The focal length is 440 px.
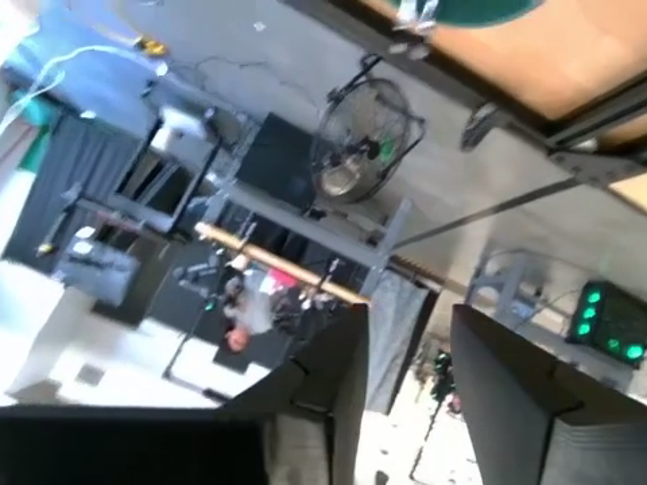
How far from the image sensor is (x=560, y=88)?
32.7cm

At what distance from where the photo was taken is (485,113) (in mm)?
364

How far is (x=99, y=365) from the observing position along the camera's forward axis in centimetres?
464.9

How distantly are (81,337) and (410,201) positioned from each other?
12.035 feet

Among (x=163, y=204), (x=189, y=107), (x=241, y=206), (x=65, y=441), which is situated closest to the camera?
(x=65, y=441)

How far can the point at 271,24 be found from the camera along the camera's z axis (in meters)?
1.887

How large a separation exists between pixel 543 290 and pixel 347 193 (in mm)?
2454

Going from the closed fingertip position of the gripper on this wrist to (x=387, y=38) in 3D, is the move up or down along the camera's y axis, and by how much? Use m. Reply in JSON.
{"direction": "up", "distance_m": 0.186}

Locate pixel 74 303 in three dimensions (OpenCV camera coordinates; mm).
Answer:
(-2503, 624, 4663)

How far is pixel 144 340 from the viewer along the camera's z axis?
4.699m

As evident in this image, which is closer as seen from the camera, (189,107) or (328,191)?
(328,191)

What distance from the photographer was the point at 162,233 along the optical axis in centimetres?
314.1

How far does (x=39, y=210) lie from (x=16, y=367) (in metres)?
1.500

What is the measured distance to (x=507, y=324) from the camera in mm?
3052

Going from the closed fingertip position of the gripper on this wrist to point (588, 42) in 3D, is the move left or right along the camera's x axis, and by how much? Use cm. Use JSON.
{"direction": "right", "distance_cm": 15.7}

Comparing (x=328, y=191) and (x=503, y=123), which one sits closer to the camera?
(x=503, y=123)

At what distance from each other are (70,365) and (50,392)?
306 millimetres

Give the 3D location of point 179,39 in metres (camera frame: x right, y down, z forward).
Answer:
(-0.750, -1.070, 2.387)

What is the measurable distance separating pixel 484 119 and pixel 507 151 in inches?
68.96

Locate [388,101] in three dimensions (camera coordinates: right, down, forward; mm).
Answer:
(275, -586, 1802)

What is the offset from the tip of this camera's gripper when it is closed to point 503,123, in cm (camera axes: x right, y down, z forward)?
(13.3, -12.3, 25.4)

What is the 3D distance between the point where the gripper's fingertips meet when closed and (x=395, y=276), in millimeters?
5086

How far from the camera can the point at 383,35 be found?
350 millimetres

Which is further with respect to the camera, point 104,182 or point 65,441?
point 104,182

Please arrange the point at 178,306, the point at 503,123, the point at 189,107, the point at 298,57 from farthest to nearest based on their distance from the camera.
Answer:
the point at 178,306
the point at 189,107
the point at 298,57
the point at 503,123

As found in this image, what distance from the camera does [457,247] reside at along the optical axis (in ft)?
11.546

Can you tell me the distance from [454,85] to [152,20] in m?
2.418
